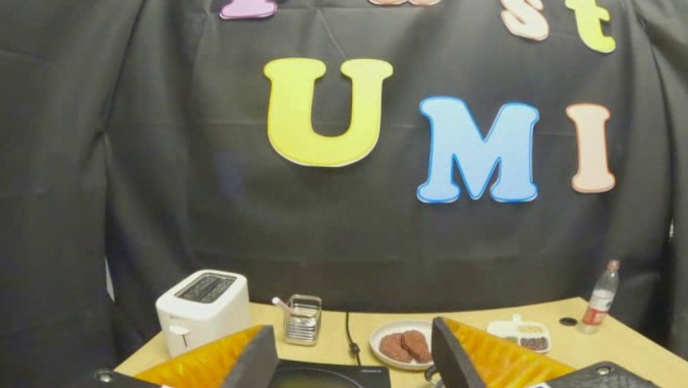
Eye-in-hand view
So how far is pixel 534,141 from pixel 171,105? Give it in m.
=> 1.142
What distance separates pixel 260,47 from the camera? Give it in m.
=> 0.864
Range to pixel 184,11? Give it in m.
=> 0.854
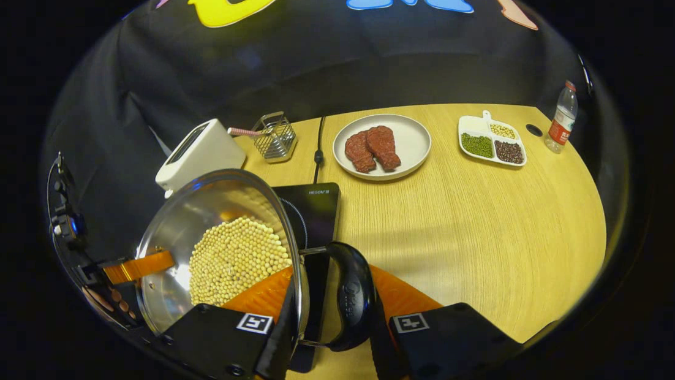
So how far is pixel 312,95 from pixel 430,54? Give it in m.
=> 0.370
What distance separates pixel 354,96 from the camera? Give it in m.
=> 0.508
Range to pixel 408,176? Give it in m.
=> 0.352
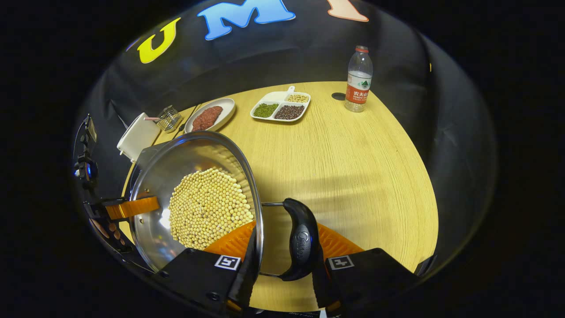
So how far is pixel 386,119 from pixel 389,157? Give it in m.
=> 0.154
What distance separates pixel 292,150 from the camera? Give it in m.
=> 0.298
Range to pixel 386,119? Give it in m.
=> 0.307
